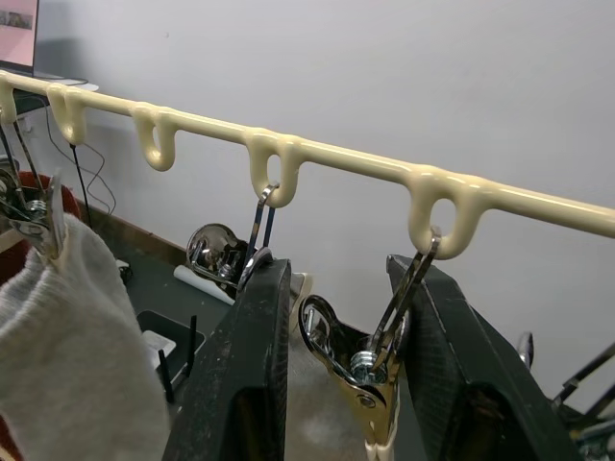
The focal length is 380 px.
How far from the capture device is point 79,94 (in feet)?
0.380

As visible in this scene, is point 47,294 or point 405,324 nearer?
point 405,324

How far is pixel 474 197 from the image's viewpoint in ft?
0.241

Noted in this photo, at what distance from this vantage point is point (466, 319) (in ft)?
0.227

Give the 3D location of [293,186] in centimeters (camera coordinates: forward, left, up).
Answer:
(10.2, 0.4, 1.1)

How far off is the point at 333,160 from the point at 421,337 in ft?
0.143

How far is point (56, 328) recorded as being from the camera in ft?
0.479

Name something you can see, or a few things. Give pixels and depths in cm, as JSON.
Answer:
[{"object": "small metal clip", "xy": [369, 379], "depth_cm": 8.2}]

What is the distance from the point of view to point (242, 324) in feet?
0.230

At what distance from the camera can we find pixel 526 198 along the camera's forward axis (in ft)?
0.231

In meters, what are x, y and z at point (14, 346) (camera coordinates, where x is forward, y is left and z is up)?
(0.137, 0.110, -0.044)

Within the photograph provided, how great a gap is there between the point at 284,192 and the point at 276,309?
3.9cm

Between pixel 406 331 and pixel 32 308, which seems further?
pixel 32 308

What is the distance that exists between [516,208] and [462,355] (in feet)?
0.099

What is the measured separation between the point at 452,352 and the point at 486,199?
30mm

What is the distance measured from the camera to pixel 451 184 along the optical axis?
7.5 centimetres

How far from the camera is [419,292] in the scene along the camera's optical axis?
7.9 cm
